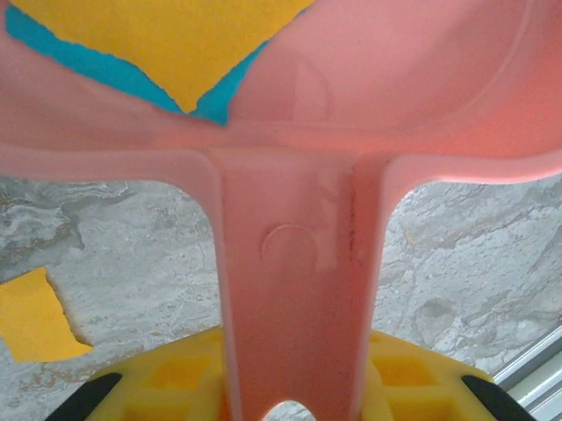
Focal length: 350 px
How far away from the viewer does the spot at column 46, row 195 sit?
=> 0.16 metres.
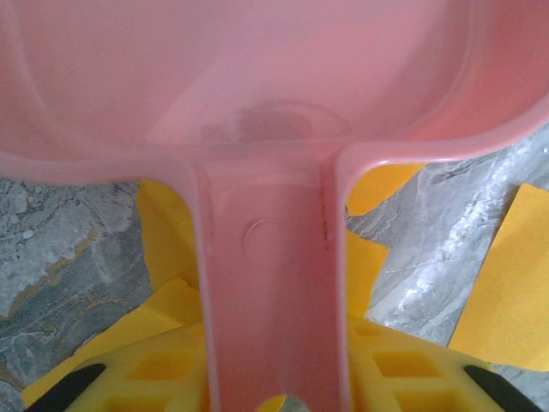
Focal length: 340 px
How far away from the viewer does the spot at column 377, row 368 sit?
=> 0.06 metres.
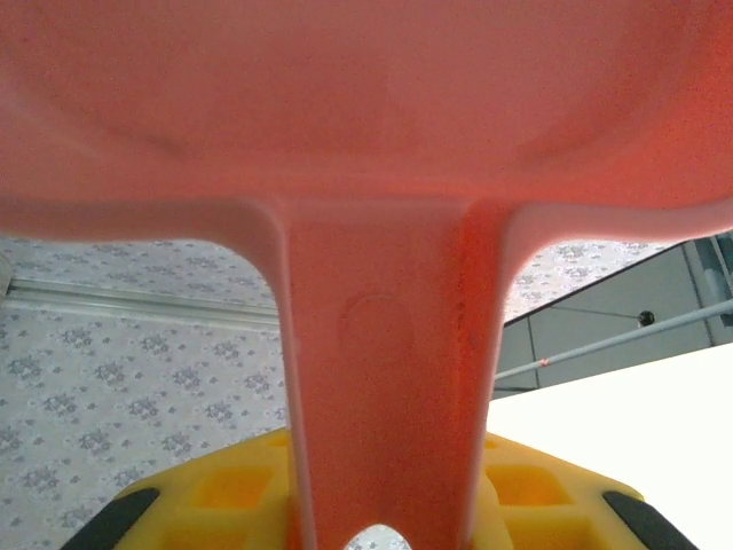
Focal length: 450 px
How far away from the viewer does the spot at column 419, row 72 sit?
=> 0.08 metres.
